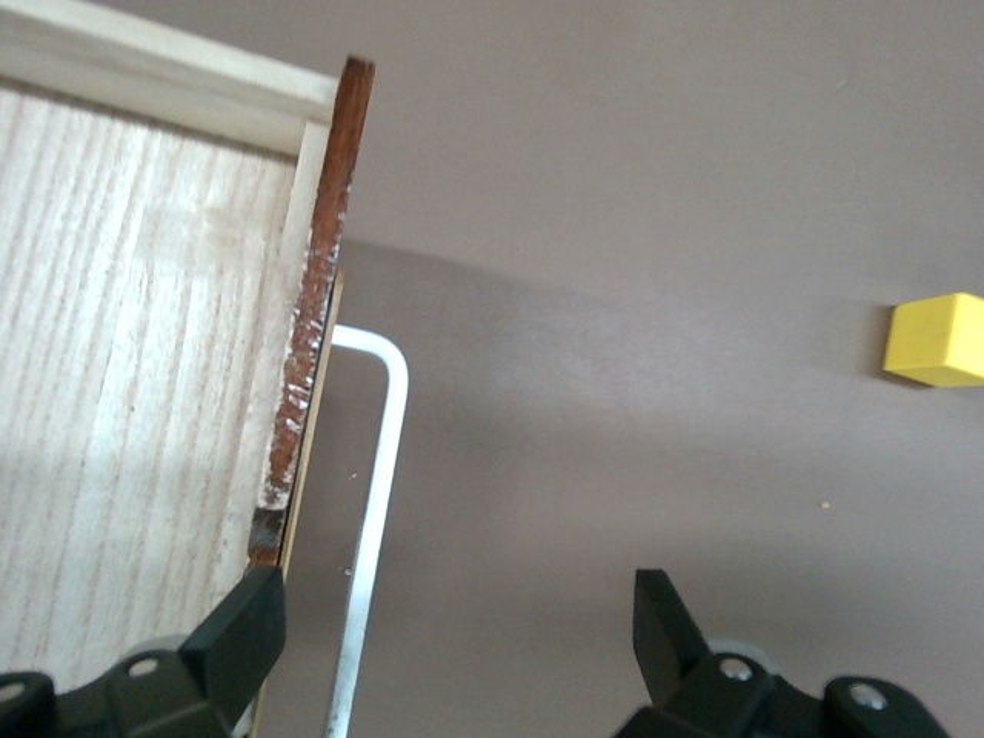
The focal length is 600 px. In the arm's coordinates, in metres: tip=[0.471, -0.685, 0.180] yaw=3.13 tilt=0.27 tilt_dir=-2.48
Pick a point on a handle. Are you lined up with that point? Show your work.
Handle: pixel (377, 508)
Spot straight below the gripper: (413, 507)
Error right in the picture ~ -0.021 m
Error up in the picture ~ 0.001 m
Picture right, in the arm's axes = (cos(yaw), sin(yaw)) = (cos(3.13), sin(3.13)) = (-1.000, 0.012)
Picture up, in the arm's axes = (-sin(yaw), cos(yaw)) = (-0.012, -1.000)
Move = error right * picture right + error up * picture up = -0.021 * (-1.000, 0.012) + 0.001 * (-0.012, -1.000) = (0.021, -0.001) m
Target = tip + move = (0.471, -0.685) + (0.021, -0.001) = (0.492, -0.686) m
Length of the move = sqrt(0.021**2 + (-0.001)**2) = 0.021 m
Lined up (within 0.02 m)? 0.021 >= 0.02, so no
